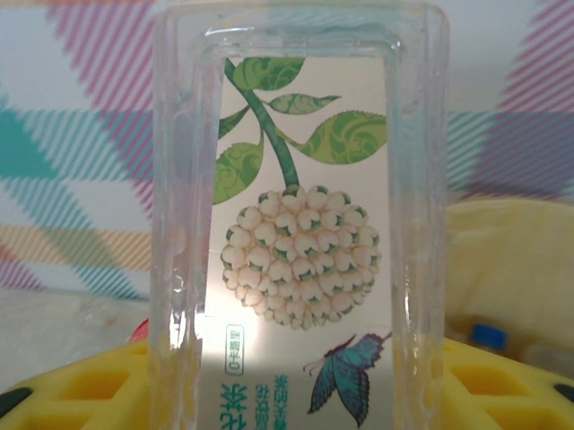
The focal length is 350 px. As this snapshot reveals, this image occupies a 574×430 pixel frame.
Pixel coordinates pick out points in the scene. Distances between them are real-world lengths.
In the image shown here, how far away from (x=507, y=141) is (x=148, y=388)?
330 millimetres

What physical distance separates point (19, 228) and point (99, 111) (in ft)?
0.911

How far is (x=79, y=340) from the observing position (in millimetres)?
533

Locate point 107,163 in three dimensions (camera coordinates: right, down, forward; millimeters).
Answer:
(-188, -57, 375)

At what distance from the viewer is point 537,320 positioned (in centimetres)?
33.5

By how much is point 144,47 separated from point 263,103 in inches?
10.08

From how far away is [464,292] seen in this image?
1.121ft

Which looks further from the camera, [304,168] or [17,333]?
[17,333]

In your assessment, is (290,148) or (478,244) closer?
(290,148)

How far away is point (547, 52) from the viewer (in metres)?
0.244

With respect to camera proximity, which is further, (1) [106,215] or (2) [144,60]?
(1) [106,215]

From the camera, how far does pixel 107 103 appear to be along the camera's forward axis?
0.320 metres

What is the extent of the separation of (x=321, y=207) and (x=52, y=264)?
0.605m

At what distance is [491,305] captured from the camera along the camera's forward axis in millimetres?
349

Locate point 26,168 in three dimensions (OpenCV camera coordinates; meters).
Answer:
(-0.292, -0.054, 0.397)

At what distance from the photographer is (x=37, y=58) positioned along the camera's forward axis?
11.68 inches

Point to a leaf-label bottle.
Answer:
[300, 224]

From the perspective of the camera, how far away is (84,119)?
13.23 inches
